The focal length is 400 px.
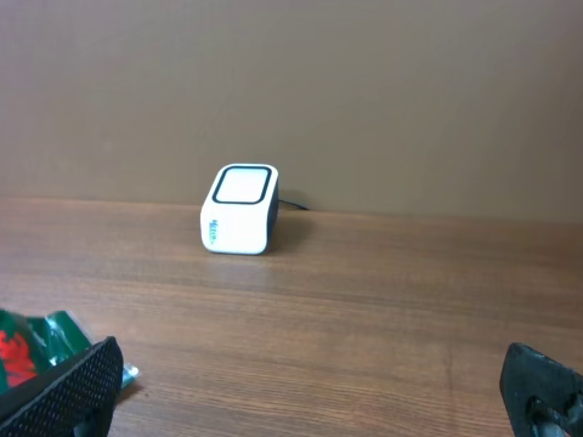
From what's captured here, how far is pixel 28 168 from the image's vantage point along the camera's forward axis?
740mm

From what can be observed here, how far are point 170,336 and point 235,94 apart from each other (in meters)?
0.370

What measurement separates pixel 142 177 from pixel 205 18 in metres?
0.287

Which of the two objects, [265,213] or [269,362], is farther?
[265,213]

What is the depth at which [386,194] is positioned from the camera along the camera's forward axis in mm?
615

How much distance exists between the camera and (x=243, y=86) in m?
0.591

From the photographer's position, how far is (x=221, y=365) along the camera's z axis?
0.349 meters

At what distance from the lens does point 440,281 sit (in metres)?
0.453

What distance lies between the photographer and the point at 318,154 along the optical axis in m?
0.610

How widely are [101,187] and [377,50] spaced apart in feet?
1.727

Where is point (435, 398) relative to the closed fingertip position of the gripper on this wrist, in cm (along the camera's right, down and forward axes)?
(10.9, 10.8, 21.1)

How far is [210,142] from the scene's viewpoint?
25.26 inches

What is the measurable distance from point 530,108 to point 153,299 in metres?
0.540

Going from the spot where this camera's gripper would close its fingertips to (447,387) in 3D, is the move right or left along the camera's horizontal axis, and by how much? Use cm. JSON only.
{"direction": "right", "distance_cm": 12.3}

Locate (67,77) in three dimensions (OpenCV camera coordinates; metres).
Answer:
(-0.359, -0.227, 0.646)

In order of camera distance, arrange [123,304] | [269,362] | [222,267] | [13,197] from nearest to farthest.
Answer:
1. [269,362]
2. [123,304]
3. [222,267]
4. [13,197]

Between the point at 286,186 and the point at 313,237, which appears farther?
the point at 286,186

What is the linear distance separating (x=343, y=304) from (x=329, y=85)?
12.44 inches

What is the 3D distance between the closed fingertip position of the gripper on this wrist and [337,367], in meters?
0.267

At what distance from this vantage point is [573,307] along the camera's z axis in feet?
1.303

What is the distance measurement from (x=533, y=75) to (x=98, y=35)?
62.6 centimetres

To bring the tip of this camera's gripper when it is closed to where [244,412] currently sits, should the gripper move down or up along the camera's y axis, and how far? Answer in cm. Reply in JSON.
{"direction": "down", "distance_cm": 11.4}

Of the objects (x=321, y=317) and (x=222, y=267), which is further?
(x=222, y=267)

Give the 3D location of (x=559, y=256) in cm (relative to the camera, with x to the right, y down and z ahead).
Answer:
(34.6, 4.9, 48.8)

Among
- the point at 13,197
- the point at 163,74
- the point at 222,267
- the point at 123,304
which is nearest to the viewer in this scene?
the point at 123,304

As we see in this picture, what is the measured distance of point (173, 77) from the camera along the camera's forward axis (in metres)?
0.609

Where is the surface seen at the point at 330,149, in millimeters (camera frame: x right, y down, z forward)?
(61, -105, 603)
